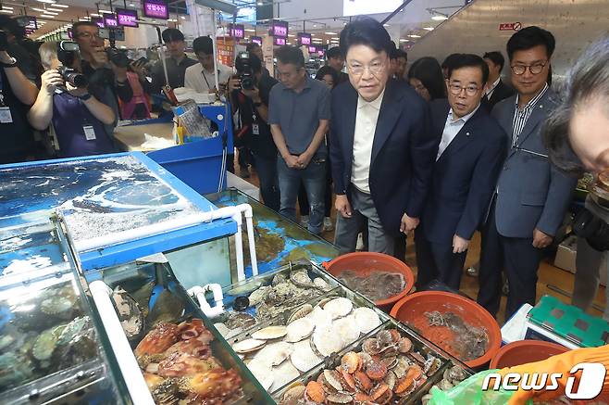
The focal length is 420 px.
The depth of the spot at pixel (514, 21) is 428 cm.
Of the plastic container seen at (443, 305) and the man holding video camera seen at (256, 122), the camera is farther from the man holding video camera.
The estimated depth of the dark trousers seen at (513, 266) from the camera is 219 cm.
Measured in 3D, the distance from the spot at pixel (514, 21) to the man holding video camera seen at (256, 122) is 284 cm.
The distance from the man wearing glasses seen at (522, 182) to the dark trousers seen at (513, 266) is 46 cm.
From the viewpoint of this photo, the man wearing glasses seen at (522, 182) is 203 cm away.
